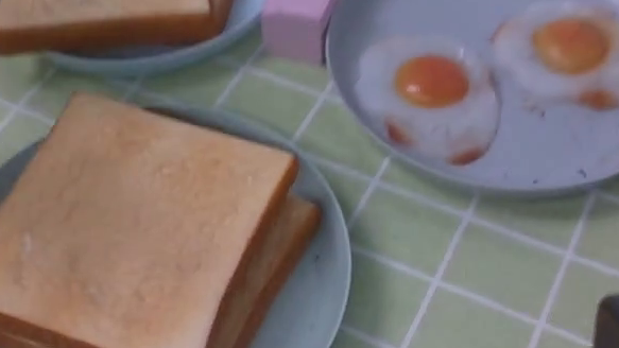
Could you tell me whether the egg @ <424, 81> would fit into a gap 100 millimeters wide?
yep
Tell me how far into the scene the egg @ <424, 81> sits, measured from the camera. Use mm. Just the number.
496
